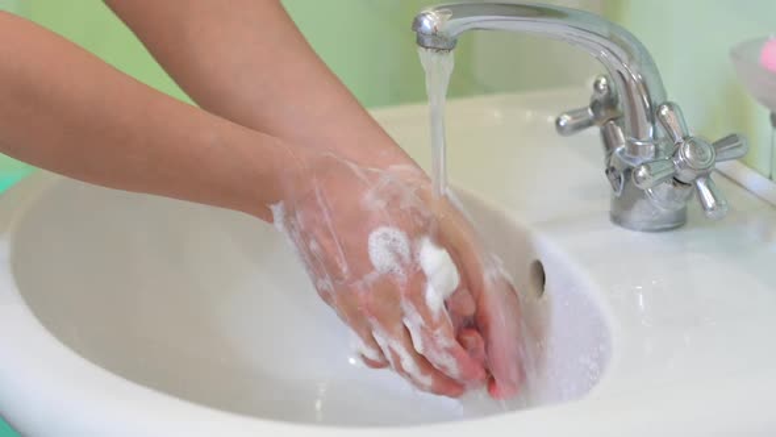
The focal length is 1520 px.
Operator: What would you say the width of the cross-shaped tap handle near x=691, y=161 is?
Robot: 0.061 metres
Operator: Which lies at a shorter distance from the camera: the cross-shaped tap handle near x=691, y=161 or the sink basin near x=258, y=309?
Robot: the cross-shaped tap handle
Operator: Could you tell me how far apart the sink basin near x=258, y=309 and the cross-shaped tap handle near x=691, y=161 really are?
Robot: 0.300 metres
